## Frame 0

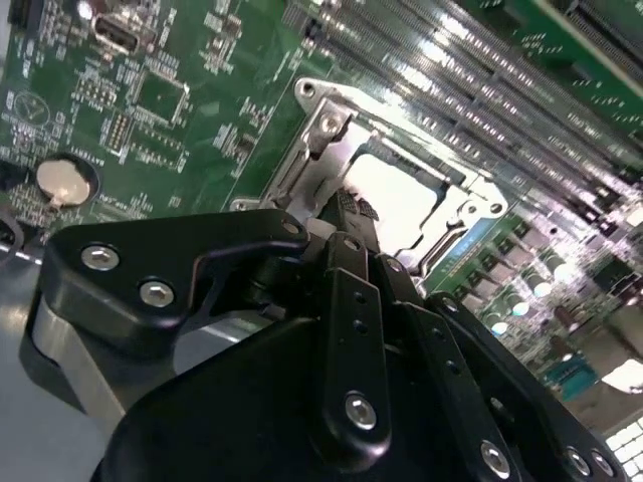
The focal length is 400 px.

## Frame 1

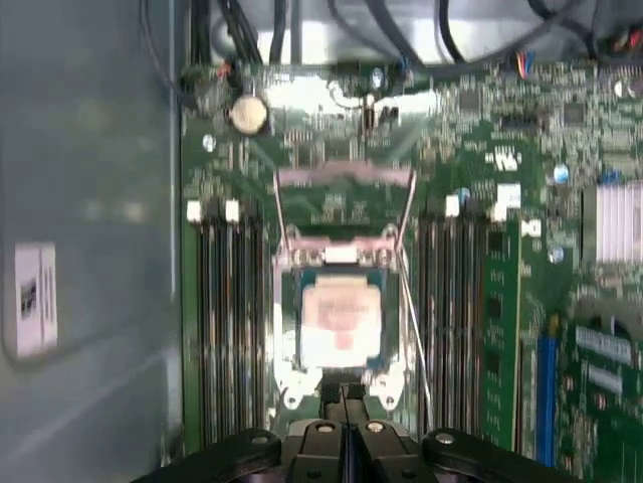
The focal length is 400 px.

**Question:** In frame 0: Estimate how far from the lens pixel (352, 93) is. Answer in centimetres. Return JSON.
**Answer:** {"answer_cm": 14.4}

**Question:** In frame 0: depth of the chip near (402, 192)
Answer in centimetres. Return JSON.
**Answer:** {"answer_cm": 15.9}

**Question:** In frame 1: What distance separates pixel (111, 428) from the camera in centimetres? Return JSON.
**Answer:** {"answer_cm": 16.0}

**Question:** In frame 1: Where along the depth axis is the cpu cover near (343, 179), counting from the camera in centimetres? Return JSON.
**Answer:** {"answer_cm": 22.3}

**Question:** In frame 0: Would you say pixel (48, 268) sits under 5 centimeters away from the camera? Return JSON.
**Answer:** {"answer": false}

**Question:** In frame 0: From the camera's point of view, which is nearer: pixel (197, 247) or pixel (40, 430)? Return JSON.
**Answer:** {"answer": "pixel (197, 247)"}

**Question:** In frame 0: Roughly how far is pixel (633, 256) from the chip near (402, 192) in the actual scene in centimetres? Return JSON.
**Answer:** {"answer_cm": 12.2}

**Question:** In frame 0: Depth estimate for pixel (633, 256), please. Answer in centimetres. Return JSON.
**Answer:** {"answer_cm": 18.6}

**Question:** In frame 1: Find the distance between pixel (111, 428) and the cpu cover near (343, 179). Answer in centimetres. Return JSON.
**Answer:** {"answer_cm": 16.1}

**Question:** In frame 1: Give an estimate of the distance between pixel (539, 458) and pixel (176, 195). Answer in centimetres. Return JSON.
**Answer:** {"answer_cm": 25.2}

